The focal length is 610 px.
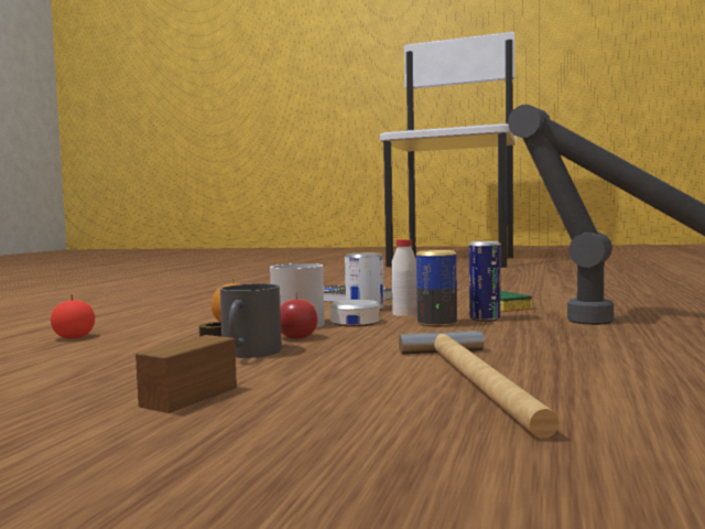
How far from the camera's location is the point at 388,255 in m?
2.10

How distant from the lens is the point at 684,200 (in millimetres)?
951

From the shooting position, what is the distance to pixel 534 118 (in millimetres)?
1010

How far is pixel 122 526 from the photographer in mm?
371

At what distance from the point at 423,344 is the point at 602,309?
35.3 cm

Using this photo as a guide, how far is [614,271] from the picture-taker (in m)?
1.78

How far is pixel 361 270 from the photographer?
1.15 metres

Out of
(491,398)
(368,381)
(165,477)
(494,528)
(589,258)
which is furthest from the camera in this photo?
(589,258)

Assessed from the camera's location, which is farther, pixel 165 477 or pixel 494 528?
pixel 165 477

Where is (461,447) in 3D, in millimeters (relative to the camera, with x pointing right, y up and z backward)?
(86, -146, -486)

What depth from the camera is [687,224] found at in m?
0.96

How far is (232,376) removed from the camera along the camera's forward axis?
2.176 ft

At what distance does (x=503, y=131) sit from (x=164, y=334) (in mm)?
1360

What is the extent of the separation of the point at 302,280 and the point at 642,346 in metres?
0.51

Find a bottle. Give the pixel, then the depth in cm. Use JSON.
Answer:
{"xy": [404, 279], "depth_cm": 110.3}

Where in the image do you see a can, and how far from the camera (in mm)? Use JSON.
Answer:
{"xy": [365, 277], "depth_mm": 1149}

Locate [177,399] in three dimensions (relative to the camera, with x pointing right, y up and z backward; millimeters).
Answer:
(-172, -133, -593)

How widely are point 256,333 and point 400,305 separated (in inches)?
14.66

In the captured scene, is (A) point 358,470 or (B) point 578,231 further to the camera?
(B) point 578,231

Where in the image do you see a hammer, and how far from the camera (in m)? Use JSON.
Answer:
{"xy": [484, 376], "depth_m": 0.617}
